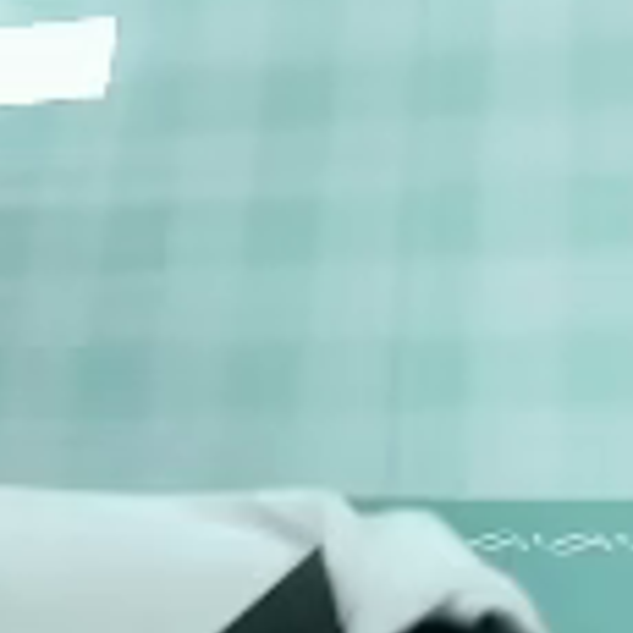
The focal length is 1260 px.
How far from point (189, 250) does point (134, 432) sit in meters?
0.100

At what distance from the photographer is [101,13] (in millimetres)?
730

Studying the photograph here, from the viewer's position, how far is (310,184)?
649mm

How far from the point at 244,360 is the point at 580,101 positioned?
21.2 centimetres

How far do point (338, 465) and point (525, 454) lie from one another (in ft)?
0.284

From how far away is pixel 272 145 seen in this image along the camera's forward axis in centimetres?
66.5

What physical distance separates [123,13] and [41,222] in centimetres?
13.6

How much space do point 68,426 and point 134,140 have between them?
164 mm

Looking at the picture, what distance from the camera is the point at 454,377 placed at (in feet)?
1.927

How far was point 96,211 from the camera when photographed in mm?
676

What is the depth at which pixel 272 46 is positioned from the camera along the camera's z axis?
2.266ft

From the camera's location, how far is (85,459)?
0.618 meters

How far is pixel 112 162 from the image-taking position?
68.6cm

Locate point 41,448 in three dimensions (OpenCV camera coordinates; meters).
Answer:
(-0.136, 0.065, 0.627)

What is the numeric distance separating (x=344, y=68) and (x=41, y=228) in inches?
7.22

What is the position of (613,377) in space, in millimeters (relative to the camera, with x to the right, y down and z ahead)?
(135, 27, 568)

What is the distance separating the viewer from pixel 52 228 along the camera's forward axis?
67.9 cm

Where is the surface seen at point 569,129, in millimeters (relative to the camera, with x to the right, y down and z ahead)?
(126, -93, 624)
